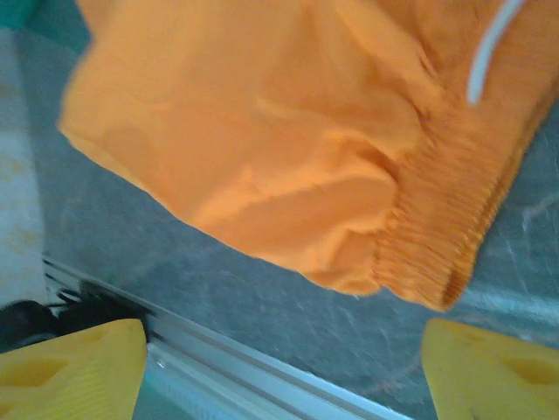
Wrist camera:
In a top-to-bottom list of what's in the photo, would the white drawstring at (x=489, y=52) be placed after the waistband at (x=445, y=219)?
No.
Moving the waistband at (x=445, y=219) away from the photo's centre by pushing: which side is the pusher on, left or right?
Left.
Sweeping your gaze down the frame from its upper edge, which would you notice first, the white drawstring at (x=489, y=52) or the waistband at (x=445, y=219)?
The white drawstring.
